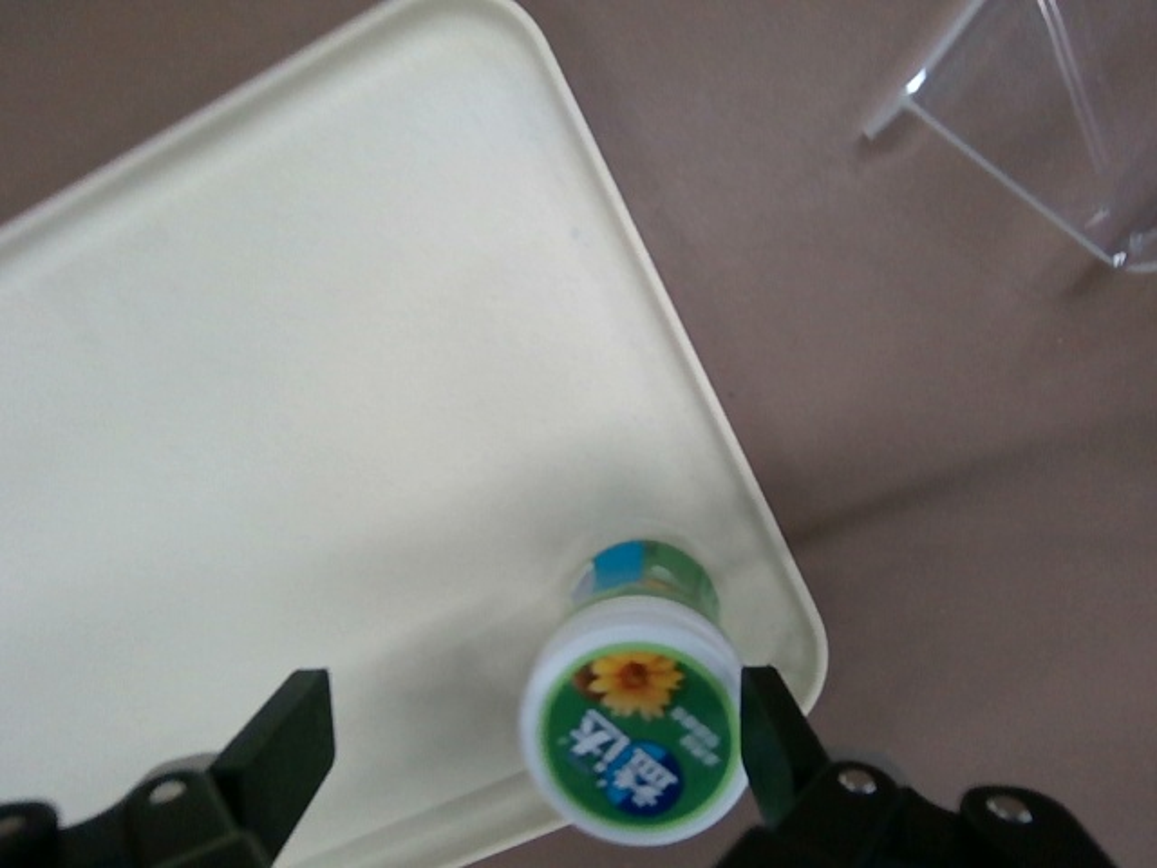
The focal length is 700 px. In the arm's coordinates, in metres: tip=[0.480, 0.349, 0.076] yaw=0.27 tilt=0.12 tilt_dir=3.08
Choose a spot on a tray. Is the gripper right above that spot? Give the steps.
Tray: at (273, 416)
Going straight down, the gripper lands at: (554, 646)
Gap right in the image ≈ -0.109 m
Gap up in the image ≈ 0.053 m
Image right, in the arm's axes = (cos(yaw), sin(yaw)) = (cos(0.27), sin(0.27)) = (0.964, 0.267)
Image up, in the arm's axes = (-sin(yaw), cos(yaw)) = (-0.267, 0.964)
Move = gap right × image right + gap up × image up = -0.109 × (0.964, 0.267) + 0.053 × (-0.267, 0.964) = (-0.119, 0.022) m
Goal = tip + move = (0.480, 0.349) + (-0.119, 0.022) = (0.361, 0.371) m
Length of the move = √((-0.119)² + 0.022²) = 0.121 m
Lined up (within 0.02 m)? 0.121 ≥ 0.02, so no
